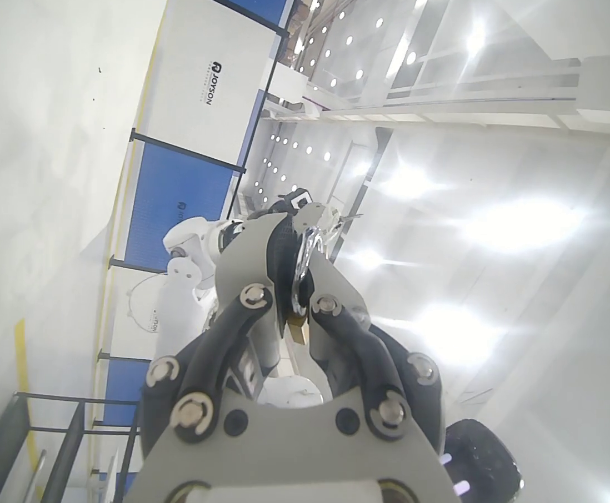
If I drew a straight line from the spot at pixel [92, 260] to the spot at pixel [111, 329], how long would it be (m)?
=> 1.58
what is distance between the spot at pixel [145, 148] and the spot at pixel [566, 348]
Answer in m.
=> 5.65
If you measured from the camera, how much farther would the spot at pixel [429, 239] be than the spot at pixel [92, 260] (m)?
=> 2.80
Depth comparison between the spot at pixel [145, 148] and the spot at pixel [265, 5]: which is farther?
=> spot at pixel [145, 148]
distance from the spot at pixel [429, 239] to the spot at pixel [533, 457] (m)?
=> 3.62
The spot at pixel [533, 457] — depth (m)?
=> 3.32
